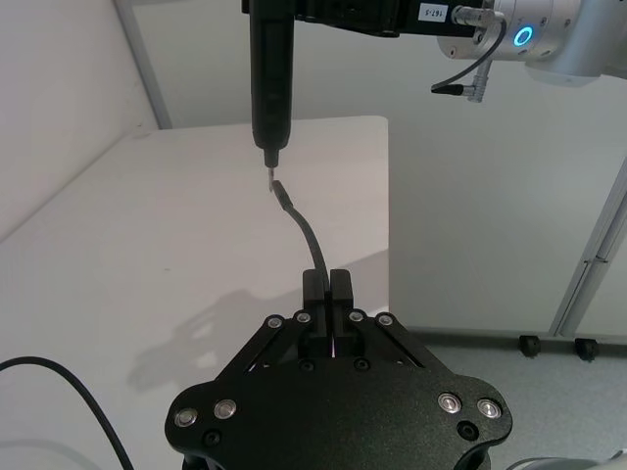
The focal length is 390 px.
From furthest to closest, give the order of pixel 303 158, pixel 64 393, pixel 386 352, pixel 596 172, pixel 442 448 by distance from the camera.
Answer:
1. pixel 596 172
2. pixel 303 158
3. pixel 64 393
4. pixel 386 352
5. pixel 442 448

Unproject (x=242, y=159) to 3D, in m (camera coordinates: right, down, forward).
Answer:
(-0.126, -0.140, 0.695)

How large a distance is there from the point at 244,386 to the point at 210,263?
36.5cm

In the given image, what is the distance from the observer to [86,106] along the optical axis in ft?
2.36

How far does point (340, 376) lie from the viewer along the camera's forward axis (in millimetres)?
111

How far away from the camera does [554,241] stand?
954 millimetres

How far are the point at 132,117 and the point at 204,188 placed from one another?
396mm

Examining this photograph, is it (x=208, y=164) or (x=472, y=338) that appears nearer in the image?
(x=208, y=164)

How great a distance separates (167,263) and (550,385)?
1.13m

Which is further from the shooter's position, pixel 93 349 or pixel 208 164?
pixel 208 164

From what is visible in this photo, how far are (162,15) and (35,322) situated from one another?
65.1 cm

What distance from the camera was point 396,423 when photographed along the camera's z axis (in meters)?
0.10

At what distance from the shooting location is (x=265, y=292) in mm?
415

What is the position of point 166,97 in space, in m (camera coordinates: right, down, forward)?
(-0.332, -0.316, 0.869)

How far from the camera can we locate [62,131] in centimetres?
65.9

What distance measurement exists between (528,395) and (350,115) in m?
0.91

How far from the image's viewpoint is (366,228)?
49.2 centimetres

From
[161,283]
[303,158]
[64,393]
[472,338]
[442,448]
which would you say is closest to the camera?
[442,448]

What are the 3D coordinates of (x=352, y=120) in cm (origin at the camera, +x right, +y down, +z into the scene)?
(8.2, -24.0, 79.9)

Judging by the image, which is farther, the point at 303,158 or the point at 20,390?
the point at 303,158

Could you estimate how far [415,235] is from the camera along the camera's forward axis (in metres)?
1.00

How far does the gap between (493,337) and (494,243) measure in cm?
40.8

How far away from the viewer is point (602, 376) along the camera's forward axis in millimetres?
1099
